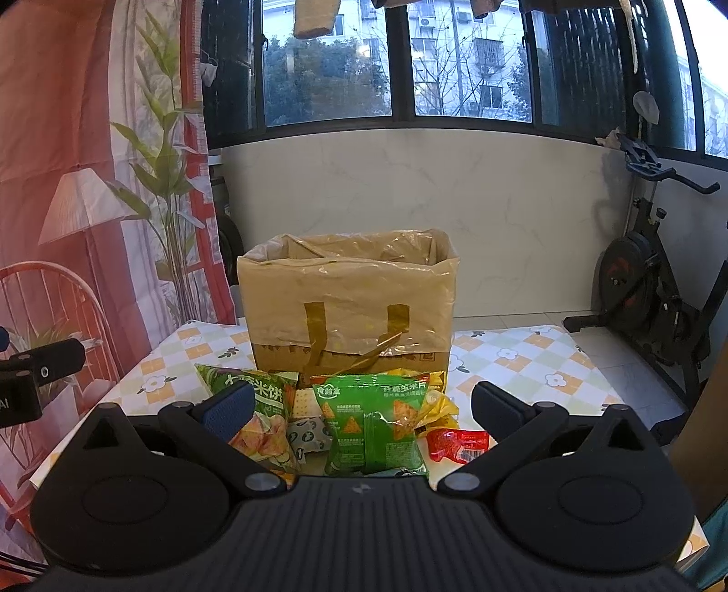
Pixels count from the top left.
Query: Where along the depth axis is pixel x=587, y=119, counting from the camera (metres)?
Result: 1.41
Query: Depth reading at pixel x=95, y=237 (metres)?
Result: 0.52
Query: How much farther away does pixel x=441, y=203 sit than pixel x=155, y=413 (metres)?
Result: 1.08
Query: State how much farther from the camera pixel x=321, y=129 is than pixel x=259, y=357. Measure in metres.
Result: 0.99
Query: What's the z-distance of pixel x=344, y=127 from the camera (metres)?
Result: 1.48
